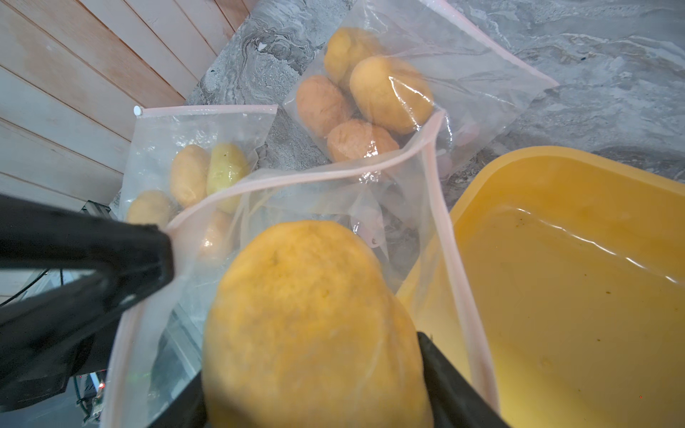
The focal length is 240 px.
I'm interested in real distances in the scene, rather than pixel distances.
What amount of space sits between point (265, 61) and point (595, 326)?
0.54 metres

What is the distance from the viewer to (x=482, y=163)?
0.844 ft

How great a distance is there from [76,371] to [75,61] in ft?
1.50

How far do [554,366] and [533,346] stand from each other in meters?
0.02

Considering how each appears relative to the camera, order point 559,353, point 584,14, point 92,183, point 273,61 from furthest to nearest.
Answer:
point 92,183
point 273,61
point 584,14
point 559,353

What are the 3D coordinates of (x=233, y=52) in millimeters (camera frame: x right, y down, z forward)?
(-194, -301, 488)

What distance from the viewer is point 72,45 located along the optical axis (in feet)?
1.30

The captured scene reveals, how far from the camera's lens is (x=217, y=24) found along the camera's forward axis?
0.54m

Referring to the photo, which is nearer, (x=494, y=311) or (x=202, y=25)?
(x=494, y=311)

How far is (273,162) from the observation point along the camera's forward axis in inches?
14.02

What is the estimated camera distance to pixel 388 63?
23.9 centimetres

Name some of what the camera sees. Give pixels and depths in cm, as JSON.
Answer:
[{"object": "potato", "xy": [307, 315], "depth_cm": 6.6}]

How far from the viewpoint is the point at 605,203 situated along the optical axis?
188 mm

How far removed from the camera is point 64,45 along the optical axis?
38.9cm

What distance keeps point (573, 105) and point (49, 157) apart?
0.78 m

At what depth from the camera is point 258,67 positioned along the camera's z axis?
44.3 cm

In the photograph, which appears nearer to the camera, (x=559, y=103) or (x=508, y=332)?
(x=508, y=332)

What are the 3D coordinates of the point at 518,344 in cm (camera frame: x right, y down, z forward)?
(15.9, 10.3, 19.9)
